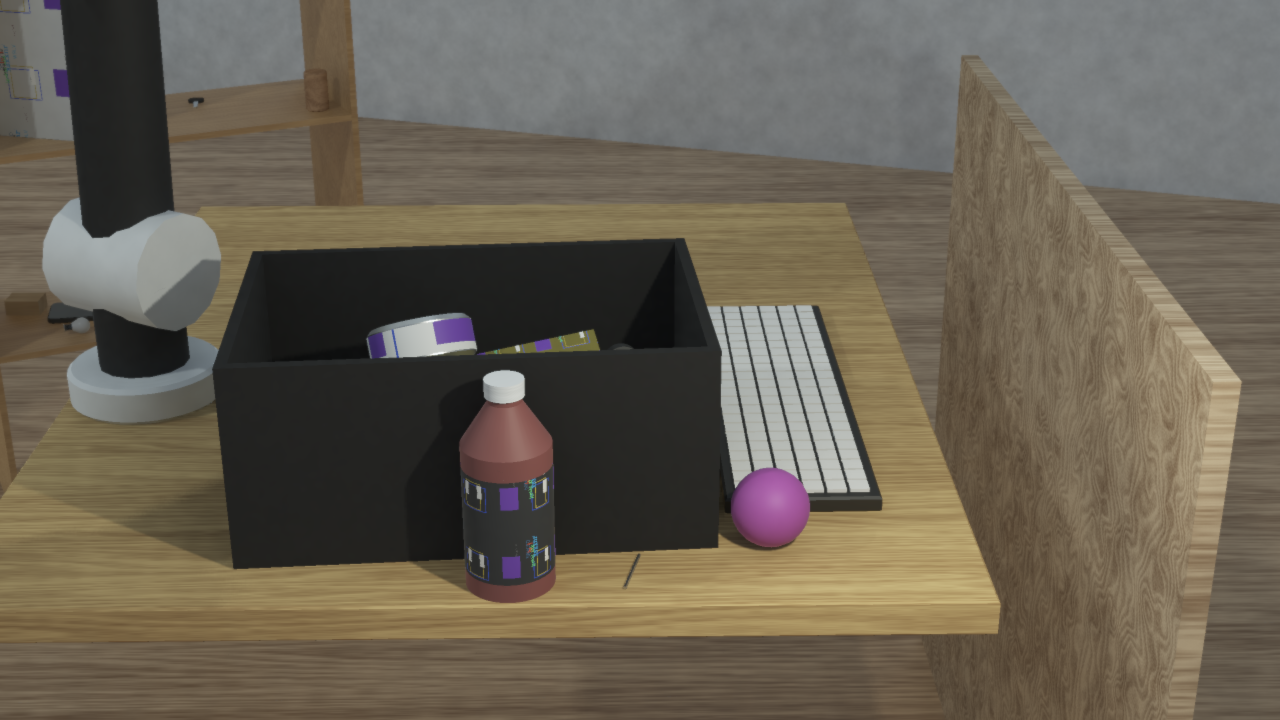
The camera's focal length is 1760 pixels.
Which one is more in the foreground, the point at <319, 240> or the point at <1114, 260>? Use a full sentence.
Between the point at <319, 240> and the point at <1114, 260>, the one more in the foreground is the point at <1114, 260>.
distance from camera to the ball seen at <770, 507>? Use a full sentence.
The estimated depth of the ball seen at <770, 507> from the camera is 1.37 m.
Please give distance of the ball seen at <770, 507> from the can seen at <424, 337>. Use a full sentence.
A string stretched from the ball seen at <770, 507> to the can seen at <424, 337> would measure 0.30 m.
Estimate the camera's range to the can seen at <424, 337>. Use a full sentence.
Measured from the camera, the can seen at <424, 337> is 1.38 m away.
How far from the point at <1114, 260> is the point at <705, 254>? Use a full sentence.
The vector from the point at <705, 254> to the point at <1114, 260> has a length of 0.63 m.
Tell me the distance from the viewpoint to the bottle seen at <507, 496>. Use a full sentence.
The picture puts the bottle seen at <507, 496> at a depth of 1.29 m.
